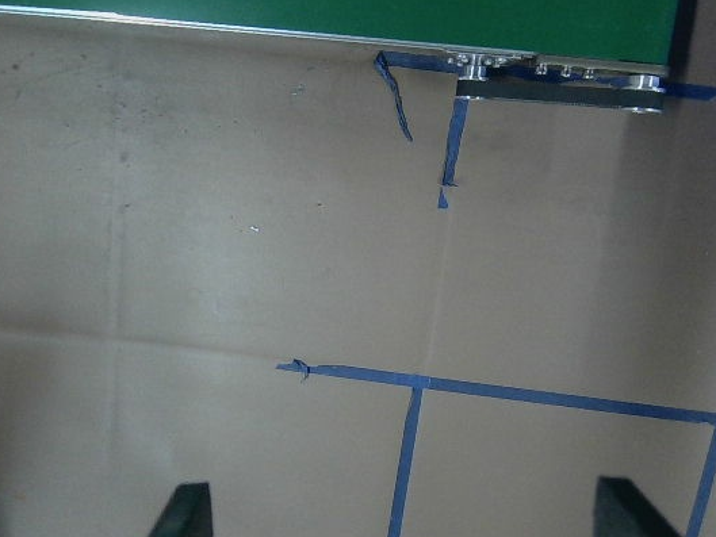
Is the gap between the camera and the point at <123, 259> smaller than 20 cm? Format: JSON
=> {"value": false}
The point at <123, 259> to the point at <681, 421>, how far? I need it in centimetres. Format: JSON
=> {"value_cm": 45.4}
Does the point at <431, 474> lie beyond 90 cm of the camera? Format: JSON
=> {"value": false}
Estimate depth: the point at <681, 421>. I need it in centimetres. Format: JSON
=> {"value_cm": 49.4}
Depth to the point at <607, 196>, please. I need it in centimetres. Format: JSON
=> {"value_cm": 46.2}
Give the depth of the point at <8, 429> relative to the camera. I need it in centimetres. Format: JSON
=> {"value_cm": 52.6}
